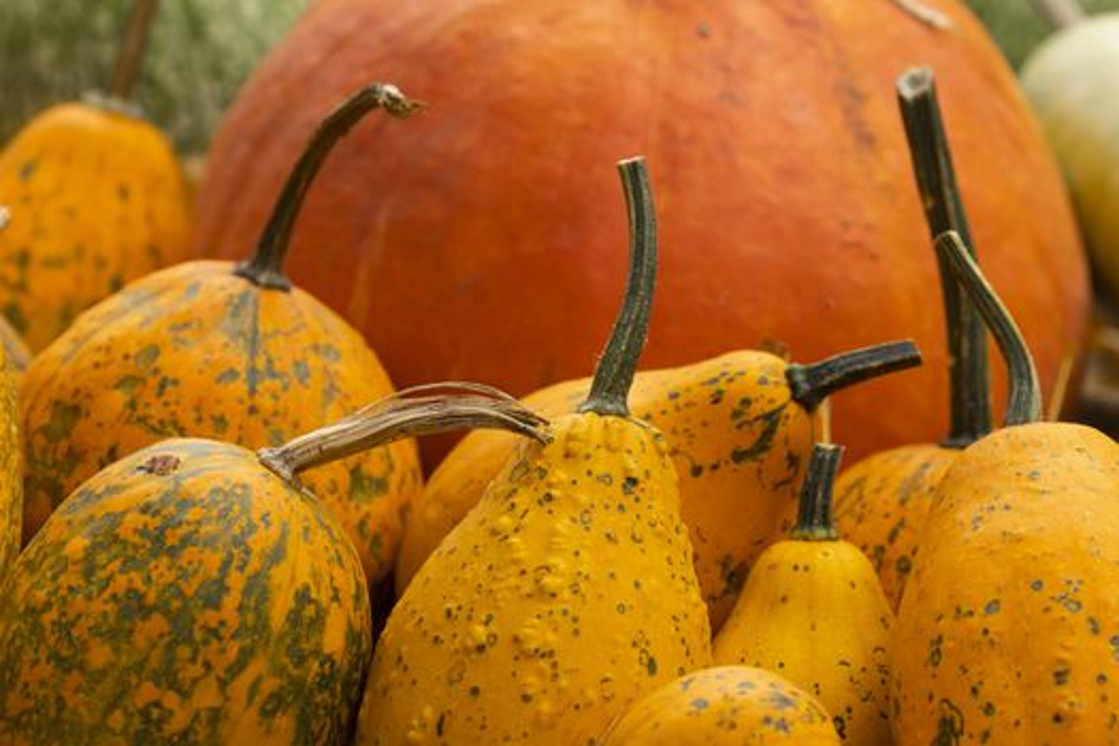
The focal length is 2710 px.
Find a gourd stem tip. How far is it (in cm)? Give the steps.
Position in the image: (631, 301)
Endpoints: (612, 414), (644, 160)
Span in the image = sqrt((644 - 612)^2 + (414 - 160)^2) = 256 px
Actual span: about 6.3 cm
Distance = focal length * actual span / span in the image = 2710 * 6.3 / 256 = 66.7 cm
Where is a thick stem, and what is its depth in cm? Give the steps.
Position in the image: (953, 295)
Endpoints: (915, 69), (975, 440)
Span in the image = sqrt((975 - 915)^2 + (440 - 69)^2) = 376 px
Actual span: about 10.7 cm
Distance = focal length * actual span / span in the image = 2710 * 10.7 / 376 = 77.1 cm
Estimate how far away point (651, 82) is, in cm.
89.8
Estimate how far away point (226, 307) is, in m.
0.757
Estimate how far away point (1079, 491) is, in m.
0.627
